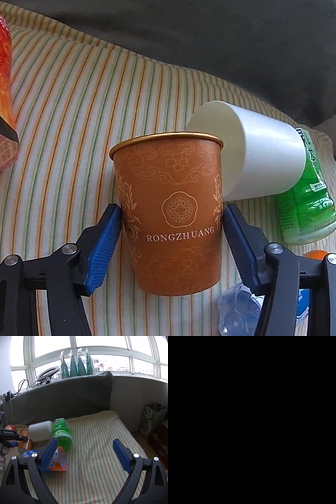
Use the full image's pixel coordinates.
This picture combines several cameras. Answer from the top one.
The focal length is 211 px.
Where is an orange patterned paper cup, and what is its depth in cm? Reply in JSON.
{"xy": [173, 217], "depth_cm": 9.6}
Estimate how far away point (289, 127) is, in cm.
16.0
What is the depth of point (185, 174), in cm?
9.9
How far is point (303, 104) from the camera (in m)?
0.342
